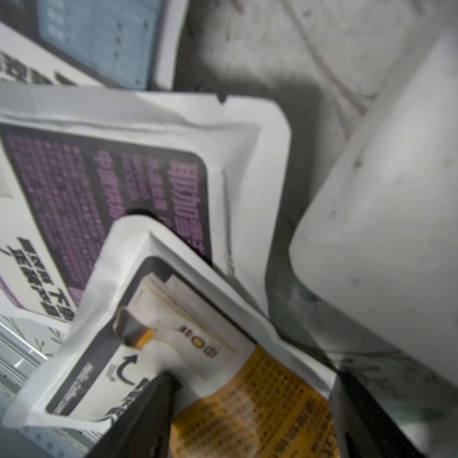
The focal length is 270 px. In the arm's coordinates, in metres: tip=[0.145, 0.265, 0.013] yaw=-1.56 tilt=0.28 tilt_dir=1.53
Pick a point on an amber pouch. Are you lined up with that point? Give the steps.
Amber pouch: pixel (280, 417)
Spot straight below the gripper: (258, 390)
Error right in the image ≈ 0.009 m
Error up in the image ≈ -0.001 m
Image right, in the arm's axes = (cos(yaw), sin(yaw)) = (cos(-1.56), sin(-1.56)) = (0.011, -1.000)
Image up, in the arm's axes = (-sin(yaw), cos(yaw)) = (1.000, 0.011)
Move = error right · image right + error up · image up = 0.009 · (0.011, -1.000) + (-0.001) · (1.000, 0.011) = (-0.001, -0.009) m
Goal = tip + move = (0.145, 0.265) + (-0.001, -0.009) = (0.144, 0.256) m
Length of the move = √((-0.001)² + (-0.009)²) = 0.009 m
Lined up (within 0.02 m)? 0.009 < 0.02, so yes
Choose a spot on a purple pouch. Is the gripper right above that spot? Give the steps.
Purple pouch: pixel (90, 184)
Spot straight below the gripper: (258, 390)
Error right in the image ≈ -0.046 m
Error up in the image ≈ 0.067 m
Image right, in the arm's axes = (cos(yaw), sin(yaw)) = (cos(-1.56), sin(-1.56)) = (0.011, -1.000)
Image up, in the arm's axes = (-sin(yaw), cos(yaw)) = (1.000, 0.011)
Move = error right · image right + error up · image up = -0.046 · (0.011, -1.000) + 0.067 · (1.000, 0.011) = (0.066, 0.047) m
Goal = tip + move = (0.145, 0.265) + (0.066, 0.047) = (0.211, 0.312) m
Length of the move = √(0.066² + 0.047²) = 0.081 m
Lined up (within 0.02 m)? 0.081 ≥ 0.02, so no
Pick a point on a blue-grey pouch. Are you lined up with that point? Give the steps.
Blue-grey pouch: pixel (98, 32)
Spot straight below the gripper: (258, 390)
Error right in the image ≈ -0.033 m
Error up in the image ≈ 0.097 m
Image right, in the arm's axes = (cos(yaw), sin(yaw)) = (cos(-1.56), sin(-1.56)) = (0.011, -1.000)
Image up, in the arm's axes = (-sin(yaw), cos(yaw)) = (1.000, 0.011)
Move = error right · image right + error up · image up = -0.033 · (0.011, -1.000) + 0.097 · (1.000, 0.011) = (0.097, 0.034) m
Goal = tip + move = (0.145, 0.265) + (0.097, 0.034) = (0.242, 0.299) m
Length of the move = √(0.097² + 0.034²) = 0.103 m
Lined up (within 0.02 m)? 0.103 ≥ 0.02, so no
